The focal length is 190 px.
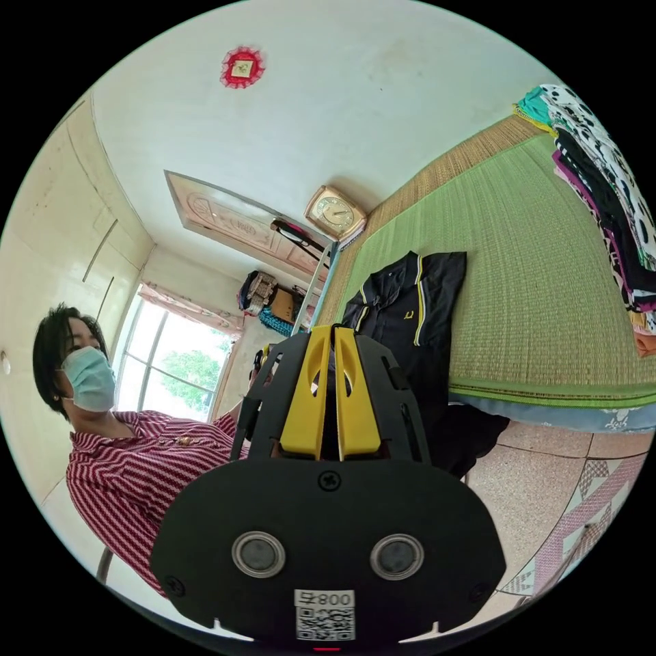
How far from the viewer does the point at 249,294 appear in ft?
10.153

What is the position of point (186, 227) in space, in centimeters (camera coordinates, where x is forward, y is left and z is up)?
(240.3, 246.7, 181.3)

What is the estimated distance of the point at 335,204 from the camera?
4.664 feet

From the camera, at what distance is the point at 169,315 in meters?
3.630

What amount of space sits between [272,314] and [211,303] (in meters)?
1.587

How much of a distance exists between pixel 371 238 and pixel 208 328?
4168mm

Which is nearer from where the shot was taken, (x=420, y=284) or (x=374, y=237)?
(x=420, y=284)

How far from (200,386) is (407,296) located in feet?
16.024

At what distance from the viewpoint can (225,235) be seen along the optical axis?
104.63 inches

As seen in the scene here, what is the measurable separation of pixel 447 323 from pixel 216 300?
4473 millimetres

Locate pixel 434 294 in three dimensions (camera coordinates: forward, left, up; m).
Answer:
(0.595, -0.352, 0.137)

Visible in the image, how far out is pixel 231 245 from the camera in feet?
8.986

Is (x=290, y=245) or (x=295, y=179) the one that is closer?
(x=295, y=179)

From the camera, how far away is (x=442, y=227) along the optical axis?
0.674 metres

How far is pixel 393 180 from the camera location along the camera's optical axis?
1099 mm

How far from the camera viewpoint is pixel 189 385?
148.68 inches

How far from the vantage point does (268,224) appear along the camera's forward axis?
2.045 meters

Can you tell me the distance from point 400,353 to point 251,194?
2.101 meters

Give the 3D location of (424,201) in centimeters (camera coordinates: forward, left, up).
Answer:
(83.6, -51.2, 73.6)

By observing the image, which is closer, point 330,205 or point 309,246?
point 330,205

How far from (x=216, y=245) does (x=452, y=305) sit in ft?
12.233

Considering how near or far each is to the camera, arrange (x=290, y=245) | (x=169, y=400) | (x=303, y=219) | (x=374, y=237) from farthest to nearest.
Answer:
(x=169, y=400), (x=290, y=245), (x=303, y=219), (x=374, y=237)

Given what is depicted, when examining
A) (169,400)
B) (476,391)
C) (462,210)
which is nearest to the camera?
(476,391)
